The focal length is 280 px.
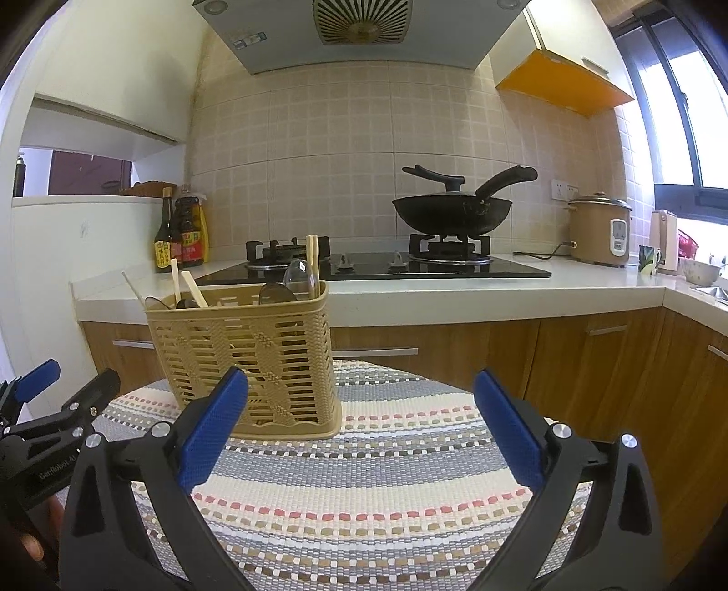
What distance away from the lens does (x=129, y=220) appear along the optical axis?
60.1 centimetres

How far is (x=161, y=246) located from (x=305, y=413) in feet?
2.530

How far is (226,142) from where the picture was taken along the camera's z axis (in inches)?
34.16

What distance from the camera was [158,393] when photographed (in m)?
0.311

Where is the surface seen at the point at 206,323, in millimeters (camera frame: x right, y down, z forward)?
(-135, 24, 214)

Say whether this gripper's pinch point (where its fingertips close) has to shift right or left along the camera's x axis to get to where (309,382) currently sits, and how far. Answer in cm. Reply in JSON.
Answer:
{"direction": "left", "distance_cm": 5.0}

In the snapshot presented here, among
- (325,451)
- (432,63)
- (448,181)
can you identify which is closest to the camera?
(325,451)

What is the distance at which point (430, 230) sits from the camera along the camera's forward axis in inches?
25.79

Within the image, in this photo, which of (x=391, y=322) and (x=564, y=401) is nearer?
(x=391, y=322)

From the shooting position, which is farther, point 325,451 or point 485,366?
point 485,366

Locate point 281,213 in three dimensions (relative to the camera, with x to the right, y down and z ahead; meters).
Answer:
(-0.293, -0.294, 0.942)

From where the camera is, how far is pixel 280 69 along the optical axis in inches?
31.35

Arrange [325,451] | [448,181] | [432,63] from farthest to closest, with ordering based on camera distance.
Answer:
[432,63]
[448,181]
[325,451]

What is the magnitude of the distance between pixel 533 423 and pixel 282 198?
3.291 feet

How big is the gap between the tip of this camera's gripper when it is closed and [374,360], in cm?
30.1

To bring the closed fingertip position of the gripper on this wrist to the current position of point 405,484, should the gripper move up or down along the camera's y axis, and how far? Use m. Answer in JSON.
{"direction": "down", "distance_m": 0.122}

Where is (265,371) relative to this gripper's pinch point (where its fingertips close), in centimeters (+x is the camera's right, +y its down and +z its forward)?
(-8.7, 3.1, 10.3)

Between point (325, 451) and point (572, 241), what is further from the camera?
point (572, 241)

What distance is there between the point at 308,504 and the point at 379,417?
0.429 feet

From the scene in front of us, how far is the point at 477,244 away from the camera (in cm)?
73.7

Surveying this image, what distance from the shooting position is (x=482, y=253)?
0.700 meters

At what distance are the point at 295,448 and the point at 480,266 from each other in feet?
1.693

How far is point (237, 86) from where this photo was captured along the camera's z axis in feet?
2.648

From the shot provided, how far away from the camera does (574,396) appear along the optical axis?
0.466 m

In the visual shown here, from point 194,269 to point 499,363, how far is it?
2.849 ft

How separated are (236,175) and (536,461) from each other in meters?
1.111

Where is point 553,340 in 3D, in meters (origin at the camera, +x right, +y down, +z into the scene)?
(0.354, 0.084, 0.430)
